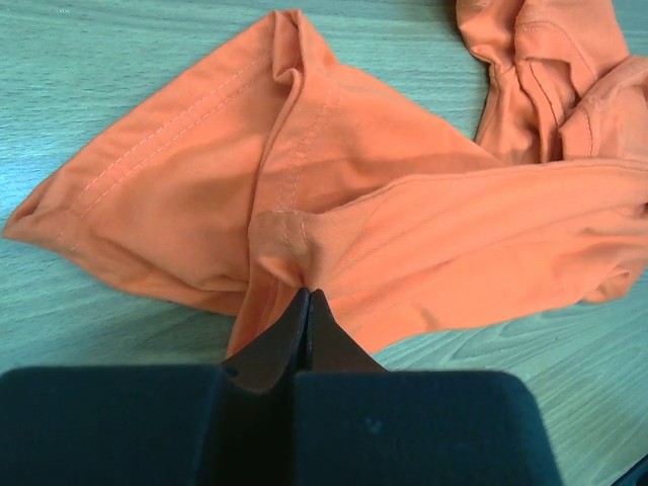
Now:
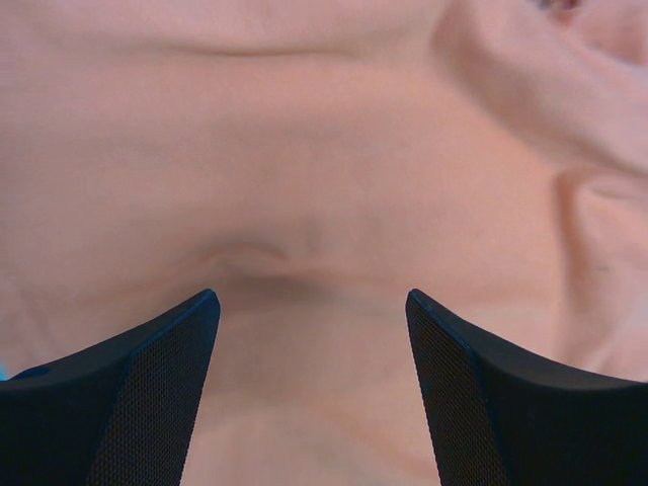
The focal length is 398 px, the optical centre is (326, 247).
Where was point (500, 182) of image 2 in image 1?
out of view
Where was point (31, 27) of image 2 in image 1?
out of view
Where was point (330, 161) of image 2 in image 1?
out of view
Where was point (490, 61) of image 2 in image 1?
out of view
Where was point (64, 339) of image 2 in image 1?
out of view
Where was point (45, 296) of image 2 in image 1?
out of view
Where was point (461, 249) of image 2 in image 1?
out of view
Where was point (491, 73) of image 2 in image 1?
out of view
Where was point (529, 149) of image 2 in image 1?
out of view
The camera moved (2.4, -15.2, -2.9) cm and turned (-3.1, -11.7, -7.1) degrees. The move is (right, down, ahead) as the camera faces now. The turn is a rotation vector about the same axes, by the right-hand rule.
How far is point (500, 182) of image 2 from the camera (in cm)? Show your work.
Same point in image 1: out of view, so can't triangulate
Depth by eye ~ 21.1 cm
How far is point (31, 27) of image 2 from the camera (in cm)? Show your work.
Same point in image 1: out of view, so can't triangulate
Depth by eye ~ 14.5 cm
